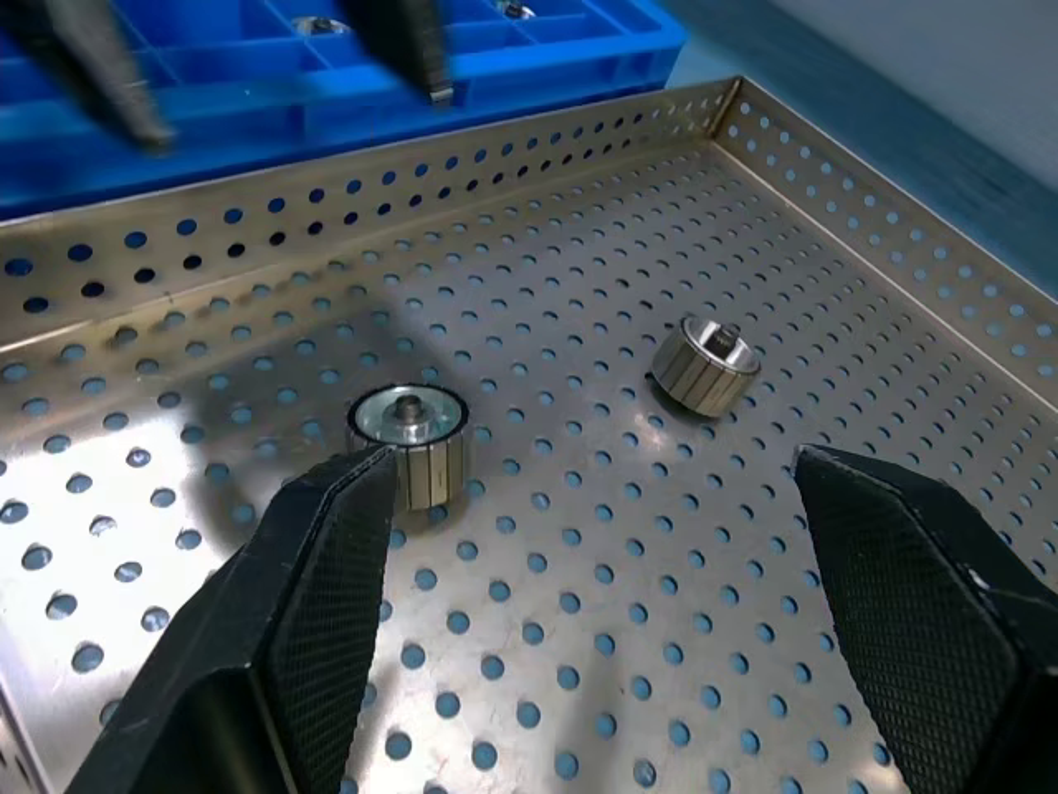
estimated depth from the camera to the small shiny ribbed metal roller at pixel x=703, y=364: 23cm
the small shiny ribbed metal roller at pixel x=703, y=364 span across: 3cm
